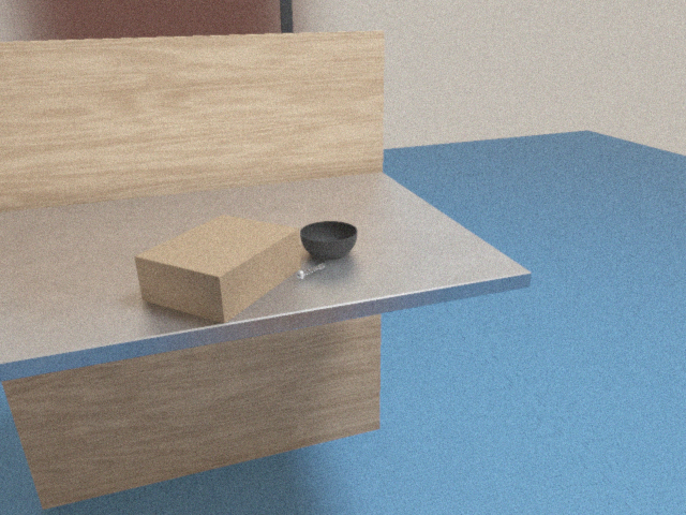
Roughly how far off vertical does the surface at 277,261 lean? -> 0°.
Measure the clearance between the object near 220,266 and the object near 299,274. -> 1.3cm.
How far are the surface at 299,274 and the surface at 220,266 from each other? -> 16.2cm.
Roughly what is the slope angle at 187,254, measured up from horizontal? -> 0°.
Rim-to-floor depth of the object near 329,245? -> 3.8cm.
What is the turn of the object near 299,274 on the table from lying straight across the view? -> 43°.
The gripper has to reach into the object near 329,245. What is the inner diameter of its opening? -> 10.2cm.
